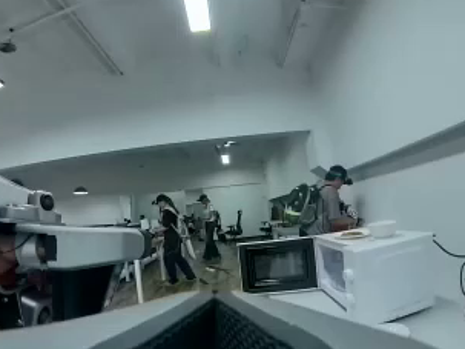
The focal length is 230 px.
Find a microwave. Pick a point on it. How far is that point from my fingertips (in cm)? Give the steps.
Where the fingertips would meet: pixel (206, 290), depth: about 10.7 cm
Microwave: pixel (273, 266), depth: about 103.6 cm
Ahead = object depth - fingertip depth = 103.6 - 10.7 = 92.9 cm
Right of the fingertips: about 25.7 cm
Down from the fingertips: about 34.9 cm
Distance = sqrt(ahead^2 + right^2 + down^2) = sqrt(92.9^2 + 25.7^2 + 34.9^2) = 102.5 cm
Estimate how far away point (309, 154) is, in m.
3.300
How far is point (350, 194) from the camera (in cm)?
276.6
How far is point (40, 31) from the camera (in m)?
2.227
